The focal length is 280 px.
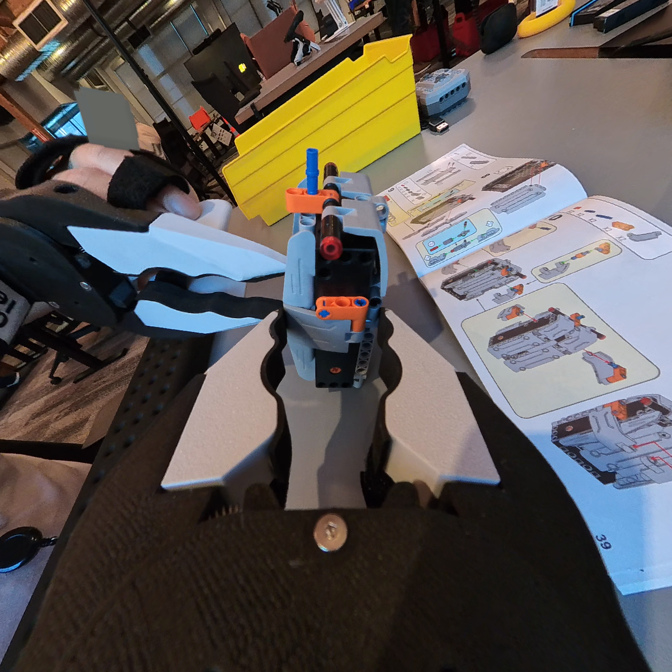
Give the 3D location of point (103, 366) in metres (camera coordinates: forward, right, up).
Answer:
(2.260, -1.867, -0.248)

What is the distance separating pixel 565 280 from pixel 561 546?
16.0 cm

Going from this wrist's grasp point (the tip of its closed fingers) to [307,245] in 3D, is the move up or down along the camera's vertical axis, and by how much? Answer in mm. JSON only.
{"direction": "up", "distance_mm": 22}

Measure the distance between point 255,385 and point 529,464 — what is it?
0.075 meters

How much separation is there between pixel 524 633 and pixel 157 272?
215 mm

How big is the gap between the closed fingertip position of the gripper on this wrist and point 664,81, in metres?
0.349

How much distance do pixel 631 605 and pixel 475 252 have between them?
19.2cm

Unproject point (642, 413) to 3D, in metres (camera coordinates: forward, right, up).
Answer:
(0.116, 0.126, -0.032)

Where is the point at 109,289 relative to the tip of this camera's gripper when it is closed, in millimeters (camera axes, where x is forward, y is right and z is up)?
(9, -129, 13)

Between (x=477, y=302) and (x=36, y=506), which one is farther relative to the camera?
(x=36, y=506)

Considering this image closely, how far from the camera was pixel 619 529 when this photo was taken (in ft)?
0.330

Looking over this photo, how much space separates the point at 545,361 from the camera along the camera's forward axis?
0.144 meters

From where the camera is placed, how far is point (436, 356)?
10.0cm

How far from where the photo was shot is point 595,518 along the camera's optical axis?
10.5 cm

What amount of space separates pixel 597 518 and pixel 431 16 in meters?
5.142

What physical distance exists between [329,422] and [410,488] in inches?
5.07

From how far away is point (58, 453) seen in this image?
49.5cm

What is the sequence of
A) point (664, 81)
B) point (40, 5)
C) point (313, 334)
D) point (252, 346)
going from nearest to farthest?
1. point (252, 346)
2. point (313, 334)
3. point (664, 81)
4. point (40, 5)

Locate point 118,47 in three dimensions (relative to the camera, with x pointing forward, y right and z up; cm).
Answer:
(182.6, -141.1, 187.1)

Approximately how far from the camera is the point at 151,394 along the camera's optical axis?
26.6cm

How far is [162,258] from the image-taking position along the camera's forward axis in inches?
5.24

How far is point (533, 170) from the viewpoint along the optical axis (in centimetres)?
21.6

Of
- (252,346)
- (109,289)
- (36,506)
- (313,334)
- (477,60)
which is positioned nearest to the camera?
(252,346)

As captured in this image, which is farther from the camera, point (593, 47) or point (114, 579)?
point (593, 47)

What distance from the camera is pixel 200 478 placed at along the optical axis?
0.205ft

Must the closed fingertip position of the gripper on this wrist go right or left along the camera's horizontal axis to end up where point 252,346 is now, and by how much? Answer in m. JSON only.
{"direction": "left", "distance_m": 0.030}
